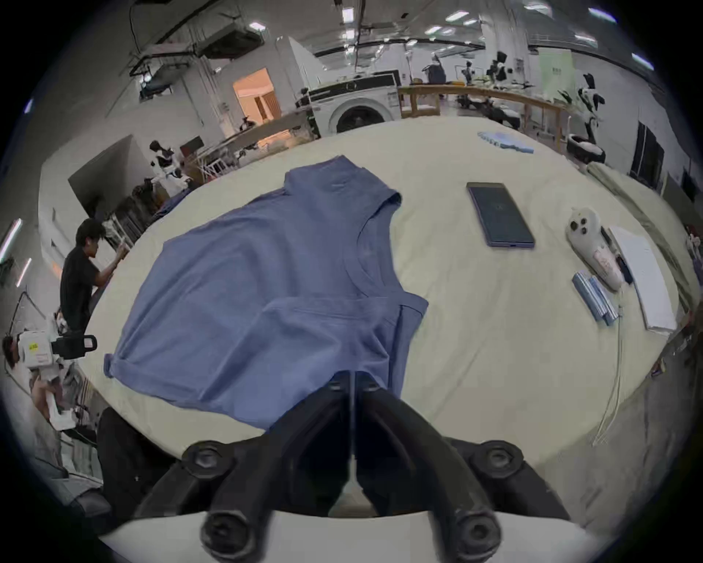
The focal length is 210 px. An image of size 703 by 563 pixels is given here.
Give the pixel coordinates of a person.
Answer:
(78, 273)

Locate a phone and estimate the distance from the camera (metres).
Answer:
(500, 214), 0.257 metres

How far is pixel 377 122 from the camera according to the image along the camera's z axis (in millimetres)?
1199

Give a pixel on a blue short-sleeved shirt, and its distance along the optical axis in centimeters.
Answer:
(247, 284), 28.1 centimeters

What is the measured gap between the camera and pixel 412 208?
0.311m

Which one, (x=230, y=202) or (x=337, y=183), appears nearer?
(x=337, y=183)

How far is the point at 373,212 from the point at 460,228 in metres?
0.136

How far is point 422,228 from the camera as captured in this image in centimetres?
27.8

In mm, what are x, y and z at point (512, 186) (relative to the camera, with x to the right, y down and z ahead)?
(308, -182, 294)

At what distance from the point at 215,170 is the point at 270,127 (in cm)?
339.5

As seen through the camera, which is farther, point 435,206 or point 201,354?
point 435,206

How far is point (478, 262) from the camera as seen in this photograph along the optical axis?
220mm

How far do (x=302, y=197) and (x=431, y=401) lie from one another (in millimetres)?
412

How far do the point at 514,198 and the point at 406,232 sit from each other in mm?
220

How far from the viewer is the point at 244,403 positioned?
0.553 feet

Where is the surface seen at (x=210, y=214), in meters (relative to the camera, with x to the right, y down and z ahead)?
(-0.450, -0.213, 0.546)

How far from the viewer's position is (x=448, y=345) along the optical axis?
17.5 centimetres

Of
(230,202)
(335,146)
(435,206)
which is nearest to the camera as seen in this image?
(435,206)

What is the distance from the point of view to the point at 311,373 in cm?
17.6

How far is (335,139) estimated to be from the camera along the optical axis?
29.93 inches
